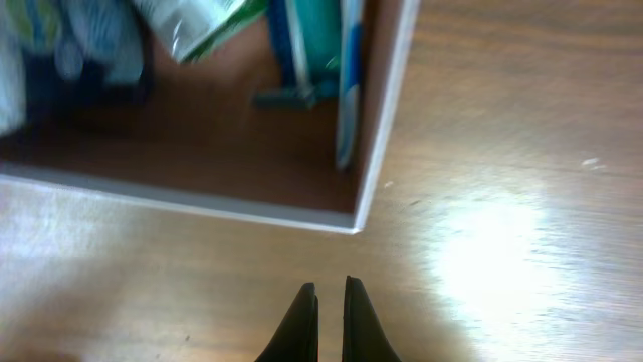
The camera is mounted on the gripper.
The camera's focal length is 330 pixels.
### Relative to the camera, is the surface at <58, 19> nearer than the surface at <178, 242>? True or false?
true

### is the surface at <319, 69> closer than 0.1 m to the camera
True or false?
false

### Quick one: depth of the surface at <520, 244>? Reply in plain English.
Around 0.234 m.

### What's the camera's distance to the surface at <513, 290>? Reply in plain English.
Approximately 0.248 m.

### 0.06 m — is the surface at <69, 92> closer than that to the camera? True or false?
false

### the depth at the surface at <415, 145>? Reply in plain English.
0.213 m.

